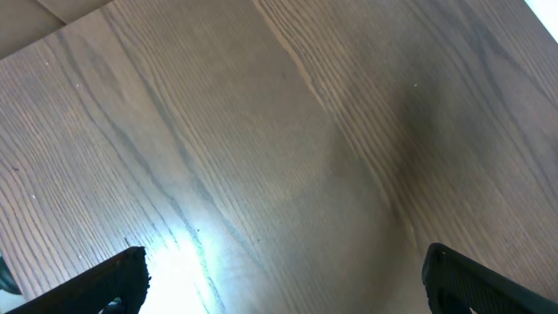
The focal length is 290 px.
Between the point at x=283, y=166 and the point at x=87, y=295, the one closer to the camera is the point at x=87, y=295.
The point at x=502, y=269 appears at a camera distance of 38.0 cm.
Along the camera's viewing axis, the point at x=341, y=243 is 37.7 cm out.
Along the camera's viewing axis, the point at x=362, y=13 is 41.9 cm out.
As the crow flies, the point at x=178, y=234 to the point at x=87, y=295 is 32.2 cm.
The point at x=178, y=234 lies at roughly 37.0 cm from the camera.
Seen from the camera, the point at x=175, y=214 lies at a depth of 37.3 cm.
